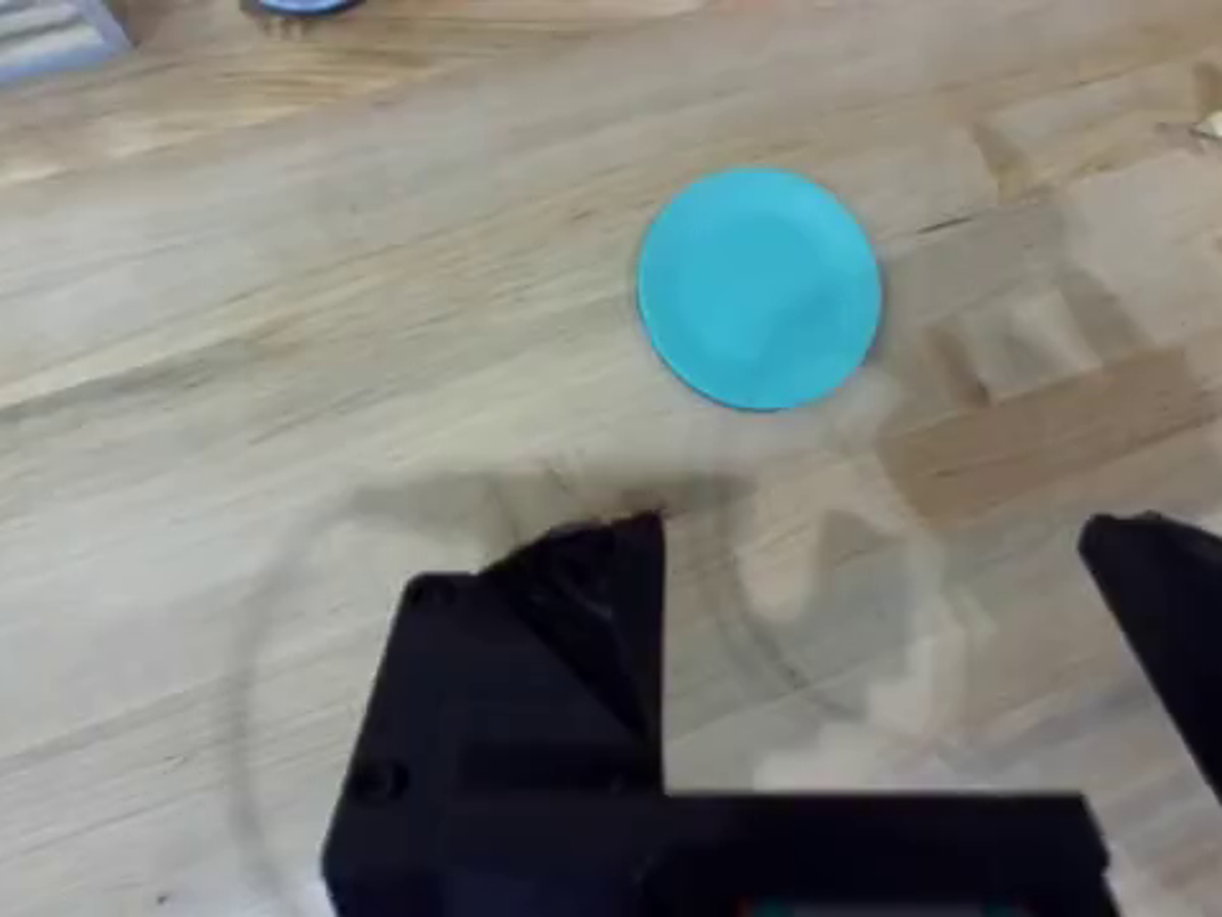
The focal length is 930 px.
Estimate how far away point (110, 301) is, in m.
0.397
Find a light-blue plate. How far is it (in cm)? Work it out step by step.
Location: (759, 271)
Edge pixels: (640, 289), (882, 289)
Size in pixels = 882 - 640 = 242 px
Real size ~ 11.5 cm
Depth = focal length * real size / size in pixels = 930 * 11.5 / 242 = 44.2 cm
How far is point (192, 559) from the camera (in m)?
0.390
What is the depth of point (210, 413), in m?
0.397
